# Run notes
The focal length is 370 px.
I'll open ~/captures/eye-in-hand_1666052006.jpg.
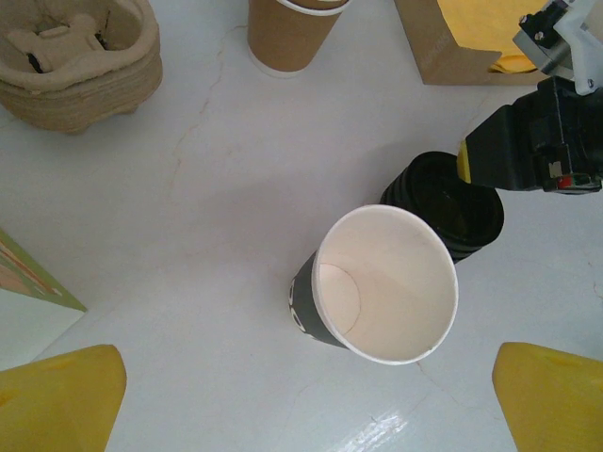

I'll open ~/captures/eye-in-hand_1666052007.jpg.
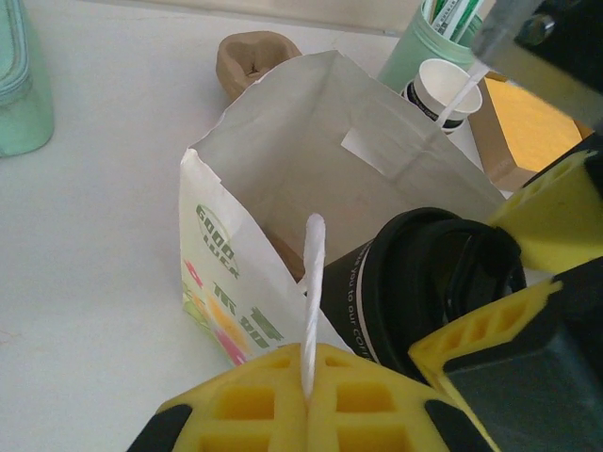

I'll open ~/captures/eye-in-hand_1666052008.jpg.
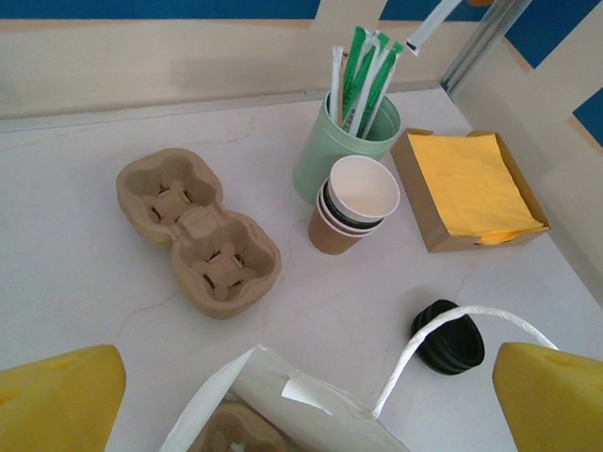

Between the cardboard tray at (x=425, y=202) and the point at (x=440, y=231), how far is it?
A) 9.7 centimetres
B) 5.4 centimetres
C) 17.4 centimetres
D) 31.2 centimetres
B)

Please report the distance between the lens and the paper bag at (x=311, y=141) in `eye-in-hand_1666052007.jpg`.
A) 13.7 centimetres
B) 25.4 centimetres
B)

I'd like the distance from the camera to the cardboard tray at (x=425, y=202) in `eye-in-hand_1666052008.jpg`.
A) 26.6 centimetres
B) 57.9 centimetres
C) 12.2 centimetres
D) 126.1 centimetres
B)

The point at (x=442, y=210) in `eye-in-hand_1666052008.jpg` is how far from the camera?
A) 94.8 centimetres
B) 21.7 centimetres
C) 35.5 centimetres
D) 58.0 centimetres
D)

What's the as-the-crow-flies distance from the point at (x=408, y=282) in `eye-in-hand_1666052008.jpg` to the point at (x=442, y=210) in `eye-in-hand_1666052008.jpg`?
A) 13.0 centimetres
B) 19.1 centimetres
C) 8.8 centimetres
A)

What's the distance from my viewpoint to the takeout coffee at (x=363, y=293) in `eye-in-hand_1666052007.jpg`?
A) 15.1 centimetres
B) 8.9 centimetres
A)

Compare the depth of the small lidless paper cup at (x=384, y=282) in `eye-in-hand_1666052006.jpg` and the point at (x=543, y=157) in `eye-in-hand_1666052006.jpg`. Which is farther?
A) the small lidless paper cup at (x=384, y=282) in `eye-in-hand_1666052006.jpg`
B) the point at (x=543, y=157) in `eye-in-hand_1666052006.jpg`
A)

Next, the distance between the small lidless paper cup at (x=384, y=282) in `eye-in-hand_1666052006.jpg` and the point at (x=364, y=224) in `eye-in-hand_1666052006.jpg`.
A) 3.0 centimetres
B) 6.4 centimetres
B)

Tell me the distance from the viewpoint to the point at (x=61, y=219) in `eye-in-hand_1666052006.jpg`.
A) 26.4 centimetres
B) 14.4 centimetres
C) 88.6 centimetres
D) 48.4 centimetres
A)

